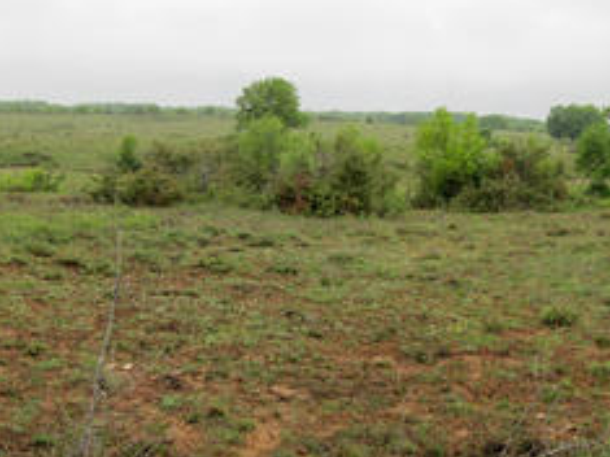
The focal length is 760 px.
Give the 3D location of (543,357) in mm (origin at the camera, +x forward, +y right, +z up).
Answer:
(7562, 2188, -1204)

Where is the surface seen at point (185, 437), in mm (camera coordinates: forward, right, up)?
(5170, -834, -1432)

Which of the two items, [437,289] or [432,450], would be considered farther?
[437,289]

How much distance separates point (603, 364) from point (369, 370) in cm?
205

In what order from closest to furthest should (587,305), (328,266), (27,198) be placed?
(587,305) → (328,266) → (27,198)

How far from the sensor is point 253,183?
25143 millimetres

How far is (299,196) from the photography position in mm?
22109

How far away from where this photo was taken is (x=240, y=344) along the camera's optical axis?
24.9 ft

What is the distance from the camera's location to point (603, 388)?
21.7ft

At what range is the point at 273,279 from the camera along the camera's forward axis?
11.3 m

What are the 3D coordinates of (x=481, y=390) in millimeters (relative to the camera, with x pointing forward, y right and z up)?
(6538, 1406, -1329)

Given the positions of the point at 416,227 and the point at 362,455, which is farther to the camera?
the point at 416,227

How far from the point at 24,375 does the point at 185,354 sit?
5.10 ft

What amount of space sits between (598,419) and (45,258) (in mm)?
8713

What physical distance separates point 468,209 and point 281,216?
779 cm

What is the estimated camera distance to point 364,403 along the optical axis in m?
6.10

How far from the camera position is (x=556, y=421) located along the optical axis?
18.8ft

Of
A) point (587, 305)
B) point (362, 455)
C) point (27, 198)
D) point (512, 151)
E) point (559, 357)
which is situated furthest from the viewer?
point (512, 151)

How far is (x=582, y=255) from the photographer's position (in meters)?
14.3

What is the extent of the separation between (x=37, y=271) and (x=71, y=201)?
1272cm

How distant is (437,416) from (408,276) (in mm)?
5982

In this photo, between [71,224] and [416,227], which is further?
[416,227]

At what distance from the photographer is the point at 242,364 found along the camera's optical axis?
22.7ft
